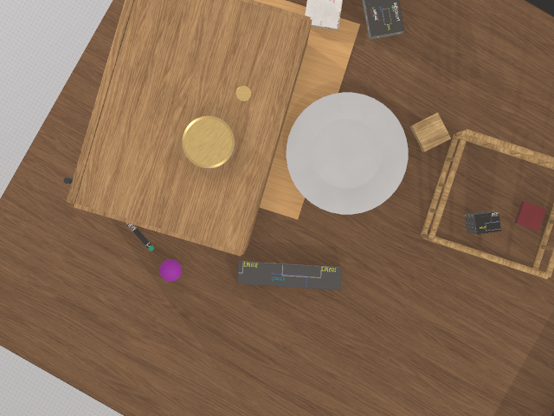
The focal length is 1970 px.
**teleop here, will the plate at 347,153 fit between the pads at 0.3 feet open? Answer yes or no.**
No.

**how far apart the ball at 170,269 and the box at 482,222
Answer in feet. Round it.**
It's about 2 feet.

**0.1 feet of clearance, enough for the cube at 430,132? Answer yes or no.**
No.

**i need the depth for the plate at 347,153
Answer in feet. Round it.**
Roughly 12 feet.

